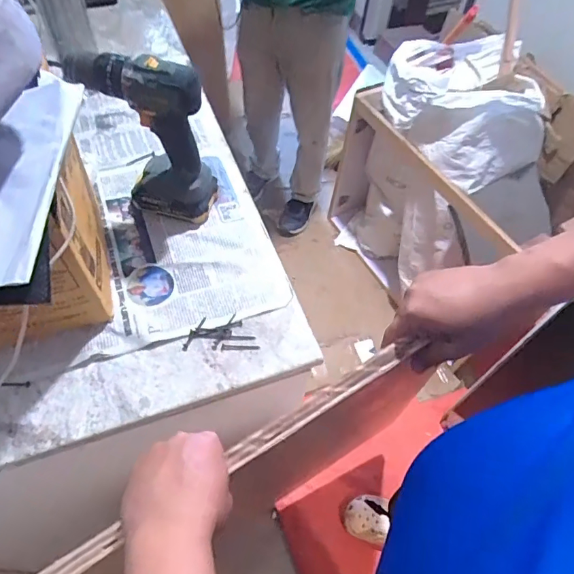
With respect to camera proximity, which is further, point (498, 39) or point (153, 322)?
point (498, 39)

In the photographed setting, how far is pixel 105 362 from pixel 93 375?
0.066ft

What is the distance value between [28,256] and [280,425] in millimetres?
269

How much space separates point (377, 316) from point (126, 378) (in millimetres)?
1347

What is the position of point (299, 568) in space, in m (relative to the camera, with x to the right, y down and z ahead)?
(0.034, 0.751, 1.219)

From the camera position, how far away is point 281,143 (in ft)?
6.782

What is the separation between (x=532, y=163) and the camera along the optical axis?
1.348m

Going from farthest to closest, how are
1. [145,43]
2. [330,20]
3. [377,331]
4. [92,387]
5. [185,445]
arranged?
[377,331], [330,20], [145,43], [92,387], [185,445]

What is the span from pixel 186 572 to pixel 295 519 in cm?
109.4

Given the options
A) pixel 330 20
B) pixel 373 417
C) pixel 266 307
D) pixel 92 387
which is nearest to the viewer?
pixel 92 387

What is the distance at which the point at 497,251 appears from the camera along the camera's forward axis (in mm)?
1326

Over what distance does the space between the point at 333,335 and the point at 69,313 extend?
51.80 inches

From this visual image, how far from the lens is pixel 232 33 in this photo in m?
1.667

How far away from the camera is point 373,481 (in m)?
1.334

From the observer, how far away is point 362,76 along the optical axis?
2.316 m

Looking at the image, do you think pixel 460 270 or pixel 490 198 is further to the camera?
pixel 490 198

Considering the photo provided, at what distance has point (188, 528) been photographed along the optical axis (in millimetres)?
328

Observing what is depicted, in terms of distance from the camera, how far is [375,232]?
5.479ft

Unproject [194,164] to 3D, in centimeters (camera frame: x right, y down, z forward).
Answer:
(-12.5, -16.6, 61.7)

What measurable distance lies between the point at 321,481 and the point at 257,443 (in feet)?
3.231

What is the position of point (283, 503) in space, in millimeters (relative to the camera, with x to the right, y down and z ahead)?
(-11, 614, 1295)

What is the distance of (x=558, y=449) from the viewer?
10.34 inches

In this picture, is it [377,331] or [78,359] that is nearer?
[78,359]
